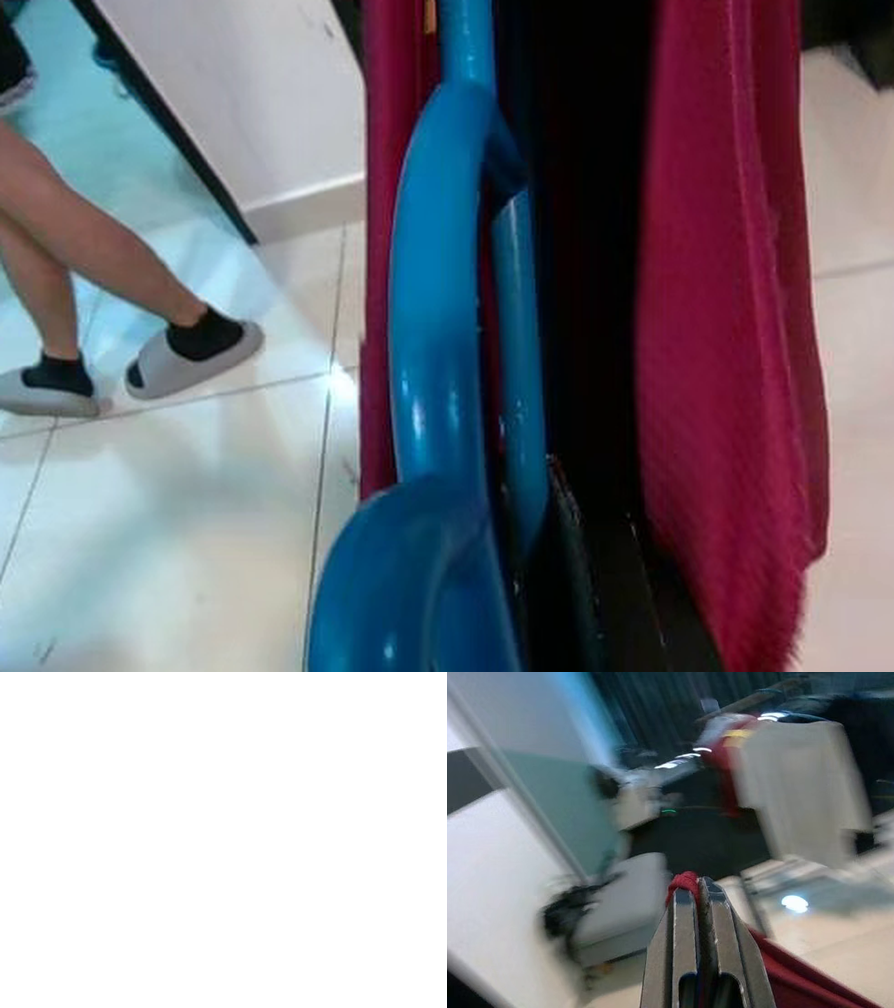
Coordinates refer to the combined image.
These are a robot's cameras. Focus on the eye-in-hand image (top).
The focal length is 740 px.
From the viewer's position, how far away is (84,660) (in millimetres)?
990

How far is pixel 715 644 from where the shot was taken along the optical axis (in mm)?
72

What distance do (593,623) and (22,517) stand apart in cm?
133.4

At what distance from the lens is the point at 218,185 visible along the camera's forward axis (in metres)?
1.327

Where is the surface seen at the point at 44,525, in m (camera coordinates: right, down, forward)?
(-0.636, 0.299, 1.148)

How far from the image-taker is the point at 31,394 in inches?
50.21

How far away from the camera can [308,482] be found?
104.3cm

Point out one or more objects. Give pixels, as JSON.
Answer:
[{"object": "blue hanger", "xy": [441, 366]}]

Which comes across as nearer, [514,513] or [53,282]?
[514,513]

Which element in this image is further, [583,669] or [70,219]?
[70,219]

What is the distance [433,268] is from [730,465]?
0.040 metres

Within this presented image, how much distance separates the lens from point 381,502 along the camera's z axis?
6.3 centimetres

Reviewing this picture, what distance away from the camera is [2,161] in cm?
92.0

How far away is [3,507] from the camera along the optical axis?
1.202 metres

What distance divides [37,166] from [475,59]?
3.357 ft

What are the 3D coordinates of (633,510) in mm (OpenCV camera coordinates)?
(21, 19, 81)

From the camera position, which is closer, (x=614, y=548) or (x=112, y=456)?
(x=614, y=548)
